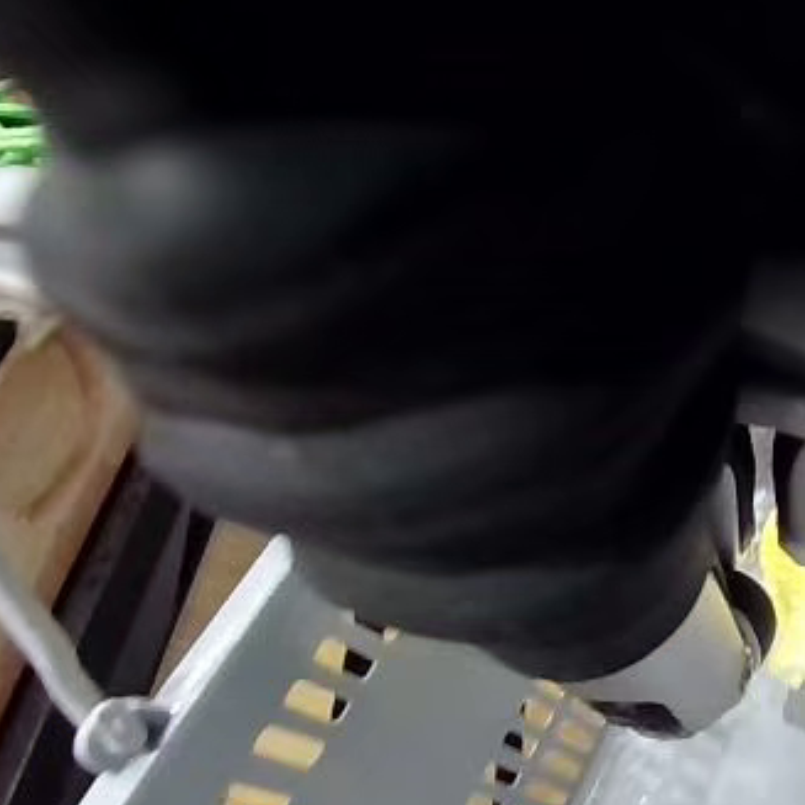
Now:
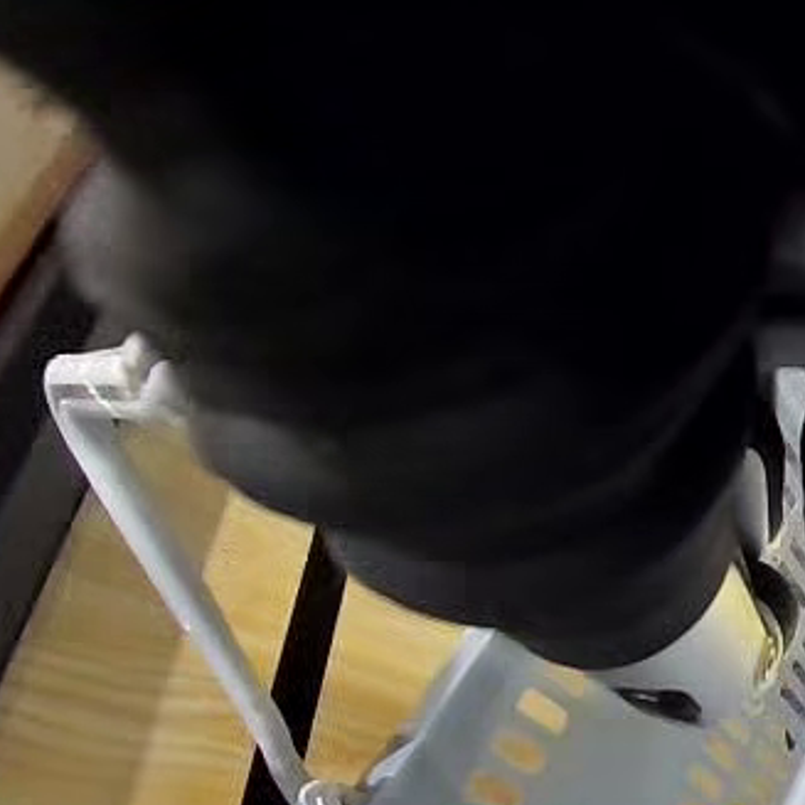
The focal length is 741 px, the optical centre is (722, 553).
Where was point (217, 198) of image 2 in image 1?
on the gripper
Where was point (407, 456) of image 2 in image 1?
on the gripper
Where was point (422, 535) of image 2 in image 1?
on the gripper
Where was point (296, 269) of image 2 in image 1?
on the gripper
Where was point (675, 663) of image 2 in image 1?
on the gripper
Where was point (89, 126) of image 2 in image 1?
on the gripper
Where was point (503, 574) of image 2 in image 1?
on the gripper
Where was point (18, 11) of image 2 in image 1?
on the gripper
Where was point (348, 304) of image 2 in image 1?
on the gripper
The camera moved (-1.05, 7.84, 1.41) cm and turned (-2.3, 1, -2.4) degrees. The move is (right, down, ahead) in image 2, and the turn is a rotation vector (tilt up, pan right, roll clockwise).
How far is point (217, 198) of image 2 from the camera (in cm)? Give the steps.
Match in image 1: it moves with the camera, so can't triangulate
Estimated depth ≈ 4.2 cm
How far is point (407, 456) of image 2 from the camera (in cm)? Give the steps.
Match in image 1: it moves with the camera, so can't triangulate
Estimated depth ≈ 5.8 cm
